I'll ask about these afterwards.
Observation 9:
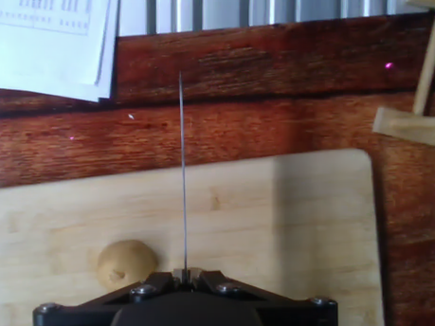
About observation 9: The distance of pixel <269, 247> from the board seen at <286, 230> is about 2.0 centimeters.
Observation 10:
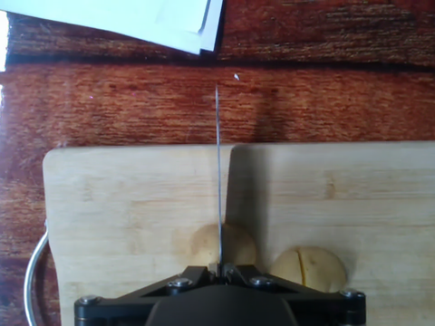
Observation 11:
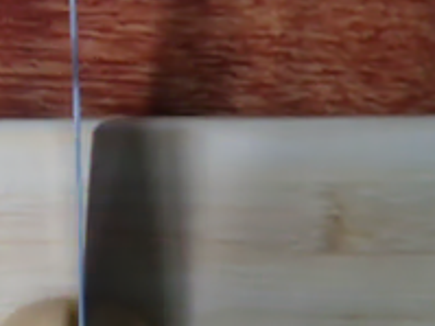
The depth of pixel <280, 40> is 30.5 centimeters.
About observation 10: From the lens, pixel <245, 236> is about 28.4 centimeters away.
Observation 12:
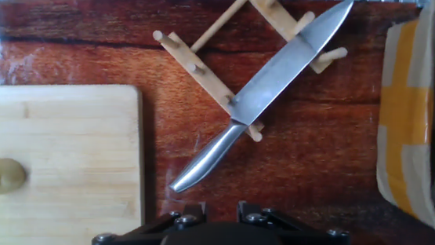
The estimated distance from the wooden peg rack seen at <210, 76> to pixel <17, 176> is 25.1 centimeters.
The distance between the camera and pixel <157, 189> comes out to 44.7 centimeters.
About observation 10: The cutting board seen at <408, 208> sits 28.5 centimeters from the camera.
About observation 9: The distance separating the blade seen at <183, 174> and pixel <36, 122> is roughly 13.8 centimeters.
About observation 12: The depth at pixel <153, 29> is 42.9 centimeters.
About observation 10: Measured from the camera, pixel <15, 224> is 32.1 centimeters away.
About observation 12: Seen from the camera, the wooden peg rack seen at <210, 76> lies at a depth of 41.6 centimeters.
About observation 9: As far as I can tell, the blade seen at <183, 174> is 35.2 centimeters from the camera.
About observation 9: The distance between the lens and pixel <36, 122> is 36.7 centimeters.
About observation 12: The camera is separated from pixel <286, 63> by 40.0 centimeters.
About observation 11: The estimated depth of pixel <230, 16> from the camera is 30.2 centimeters.
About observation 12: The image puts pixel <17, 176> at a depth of 42.1 centimeters.
